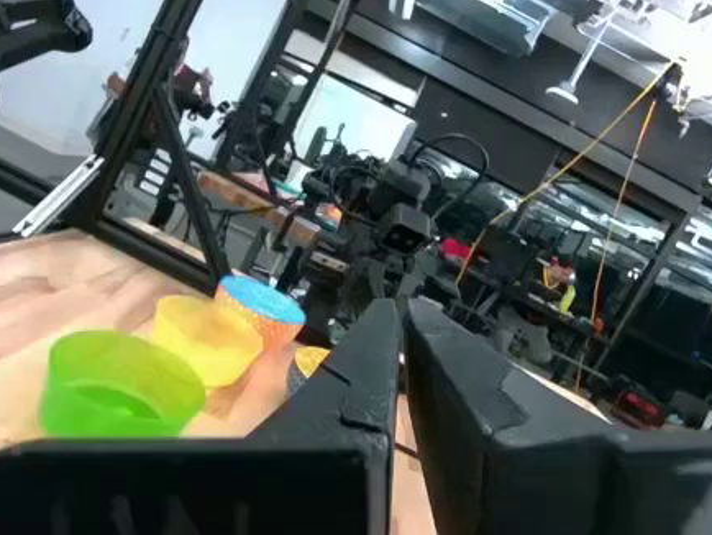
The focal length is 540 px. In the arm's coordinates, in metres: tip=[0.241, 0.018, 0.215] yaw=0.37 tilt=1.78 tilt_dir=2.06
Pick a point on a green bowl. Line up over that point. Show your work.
Green bowl: at (118, 386)
Spot straight below the gripper: below the image
Gap right in the image ~ -0.116 m
Gap up in the image ~ 0.320 m
Image right, in the arm's axes = (cos(yaw), sin(yaw)) = (cos(0.37), sin(0.37)) = (0.932, 0.362)
Image up, in the arm's axes = (-sin(yaw), cos(yaw)) = (-0.362, 0.932)
Move = gap right * image right + gap up * image up = -0.116 * (0.932, 0.362) + 0.320 * (-0.362, 0.932) = (-0.224, 0.256) m
Goal = tip + move = (0.241, 0.018) + (-0.224, 0.256) = (0.017, 0.274) m
Distance to move = sqrt((-0.224)**2 + 0.256**2) = 0.340 m
Already lined up (within 0.02 m)? 0.340 >= 0.02, so no
